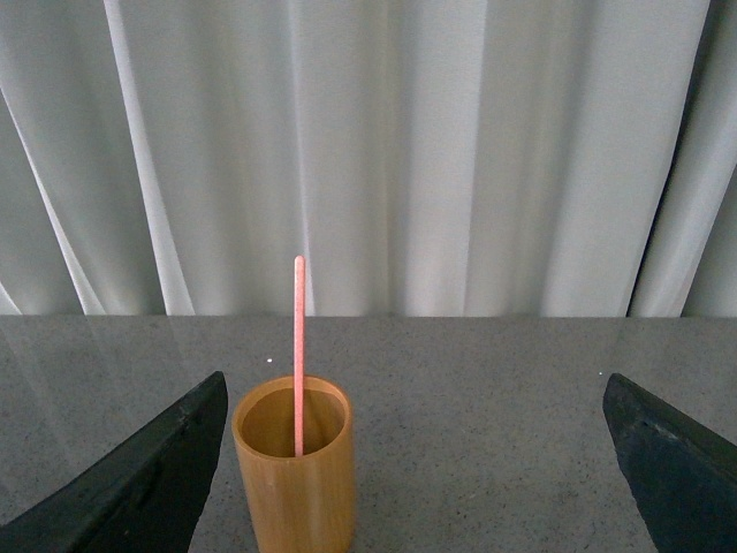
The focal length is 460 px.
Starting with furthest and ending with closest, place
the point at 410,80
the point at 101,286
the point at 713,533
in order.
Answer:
1. the point at 101,286
2. the point at 410,80
3. the point at 713,533

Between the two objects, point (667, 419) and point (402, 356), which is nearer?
point (667, 419)

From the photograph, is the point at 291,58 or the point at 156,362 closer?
the point at 291,58

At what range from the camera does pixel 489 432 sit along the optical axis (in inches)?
17.90

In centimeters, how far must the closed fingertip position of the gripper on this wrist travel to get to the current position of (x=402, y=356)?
46.9

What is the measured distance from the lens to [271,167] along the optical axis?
575 millimetres

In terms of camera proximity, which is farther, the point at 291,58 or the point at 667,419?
the point at 291,58

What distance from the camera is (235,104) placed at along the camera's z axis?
1.748 ft

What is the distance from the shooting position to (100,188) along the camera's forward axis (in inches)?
22.53

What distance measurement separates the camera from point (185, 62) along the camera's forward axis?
1.598 feet

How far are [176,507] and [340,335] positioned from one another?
1.718ft

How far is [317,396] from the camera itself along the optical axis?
33.9 cm

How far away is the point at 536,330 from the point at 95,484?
0.600 meters

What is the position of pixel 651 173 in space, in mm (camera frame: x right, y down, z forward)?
(331, -128, 534)

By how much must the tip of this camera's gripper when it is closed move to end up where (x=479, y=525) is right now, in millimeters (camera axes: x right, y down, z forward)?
(82, 176, 270)

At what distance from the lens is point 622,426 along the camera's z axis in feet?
0.305

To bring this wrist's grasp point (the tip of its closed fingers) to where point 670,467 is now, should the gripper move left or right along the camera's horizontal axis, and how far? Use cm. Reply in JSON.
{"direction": "right", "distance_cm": 4.5}

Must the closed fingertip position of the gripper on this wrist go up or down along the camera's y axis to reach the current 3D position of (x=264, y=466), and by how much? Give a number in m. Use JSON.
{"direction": "down", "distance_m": 0.090}

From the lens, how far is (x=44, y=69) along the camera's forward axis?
495mm

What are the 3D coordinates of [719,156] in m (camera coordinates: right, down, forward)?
(0.391, -0.141, 0.508)

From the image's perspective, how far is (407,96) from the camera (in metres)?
0.516

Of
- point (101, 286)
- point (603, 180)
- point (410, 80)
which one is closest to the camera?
point (410, 80)

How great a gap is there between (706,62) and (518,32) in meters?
0.214

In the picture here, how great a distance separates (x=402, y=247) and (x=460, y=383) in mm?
194

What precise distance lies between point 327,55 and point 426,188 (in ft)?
0.607

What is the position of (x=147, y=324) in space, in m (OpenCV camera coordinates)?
(-0.307, 0.058, 0.632)

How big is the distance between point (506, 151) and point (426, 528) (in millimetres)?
397
